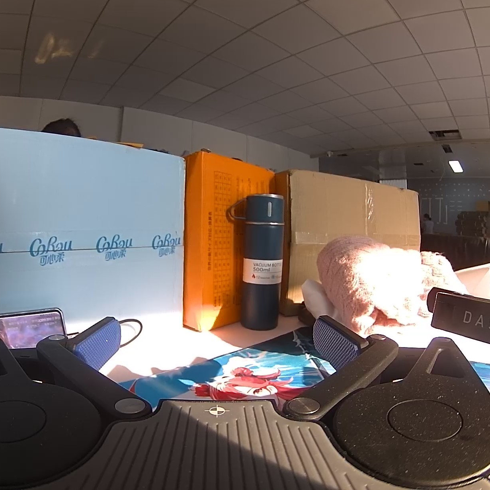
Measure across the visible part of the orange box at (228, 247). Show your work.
Real size ≈ 27.9 cm
Opposite edges: (227, 324), (230, 158)
Apparent size = sqrt((230 - 227)^2 + (324 - 158)^2) = 166 px
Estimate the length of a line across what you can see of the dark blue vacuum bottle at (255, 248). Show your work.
Real size ≈ 21.8 cm
Opposite edges: (254, 329), (256, 194)
Apparent size = sqrt((256 - 254)^2 + (329 - 194)^2) = 135 px
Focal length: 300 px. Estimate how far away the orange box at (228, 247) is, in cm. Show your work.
Distance from the camera = focal length * real size / apparent size = 300 * 27.9 / 166 = 50.4 cm
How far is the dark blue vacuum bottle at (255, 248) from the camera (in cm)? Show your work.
Distance from the camera = focal length * real size / apparent size = 300 * 21.8 / 135 = 48.4 cm
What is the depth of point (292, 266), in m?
0.527
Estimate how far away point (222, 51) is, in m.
2.484
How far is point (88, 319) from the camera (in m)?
0.335
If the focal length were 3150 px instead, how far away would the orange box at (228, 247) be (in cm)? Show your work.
Distance from the camera = focal length * real size / apparent size = 3150 * 27.9 / 166 = 529.4 cm
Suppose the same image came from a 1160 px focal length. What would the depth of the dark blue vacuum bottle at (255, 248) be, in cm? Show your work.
Distance from the camera = focal length * real size / apparent size = 1160 * 21.8 / 135 = 187.3 cm
